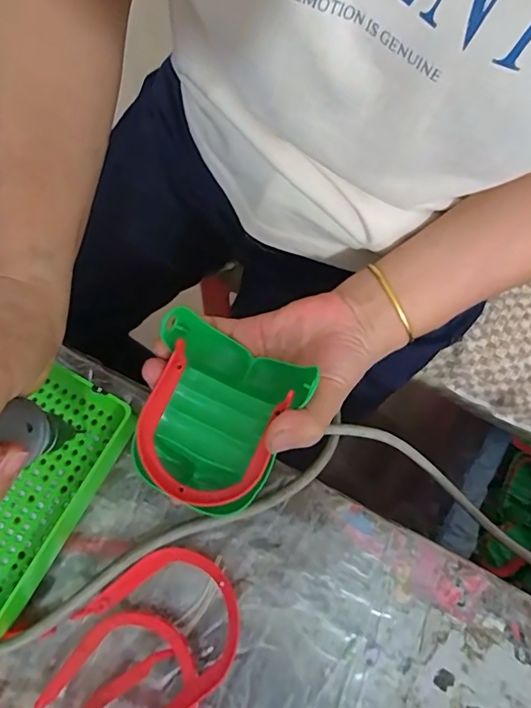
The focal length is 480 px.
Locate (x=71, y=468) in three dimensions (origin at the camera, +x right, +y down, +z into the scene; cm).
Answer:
(-11.8, 6.9, 29.8)

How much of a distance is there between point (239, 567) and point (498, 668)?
0.153 meters

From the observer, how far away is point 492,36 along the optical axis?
0.559 feet

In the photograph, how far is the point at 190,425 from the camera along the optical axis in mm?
287

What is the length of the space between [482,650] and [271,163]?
0.319 m

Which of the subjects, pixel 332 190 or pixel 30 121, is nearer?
pixel 30 121

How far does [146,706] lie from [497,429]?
46.0cm

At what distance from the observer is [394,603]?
284 millimetres

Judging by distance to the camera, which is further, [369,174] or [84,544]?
[84,544]

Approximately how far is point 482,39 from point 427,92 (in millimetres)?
31

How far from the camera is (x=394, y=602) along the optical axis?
11.18 inches

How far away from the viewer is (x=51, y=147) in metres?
0.248

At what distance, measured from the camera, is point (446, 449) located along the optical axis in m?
0.599

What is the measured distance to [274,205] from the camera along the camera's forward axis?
340 millimetres

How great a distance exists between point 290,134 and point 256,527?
0.773 feet

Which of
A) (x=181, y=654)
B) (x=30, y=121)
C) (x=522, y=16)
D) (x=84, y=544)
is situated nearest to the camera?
(x=522, y=16)

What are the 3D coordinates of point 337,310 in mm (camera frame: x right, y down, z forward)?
(46, -29, 310)

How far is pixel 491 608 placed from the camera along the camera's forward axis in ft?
0.923

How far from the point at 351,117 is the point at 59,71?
0.523ft

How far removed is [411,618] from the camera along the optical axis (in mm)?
282

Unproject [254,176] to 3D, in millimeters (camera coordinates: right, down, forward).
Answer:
(-8, -129, 340)

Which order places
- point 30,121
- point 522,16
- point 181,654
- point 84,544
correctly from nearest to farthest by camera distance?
point 522,16 < point 30,121 < point 181,654 < point 84,544

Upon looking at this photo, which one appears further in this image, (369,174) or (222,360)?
(222,360)
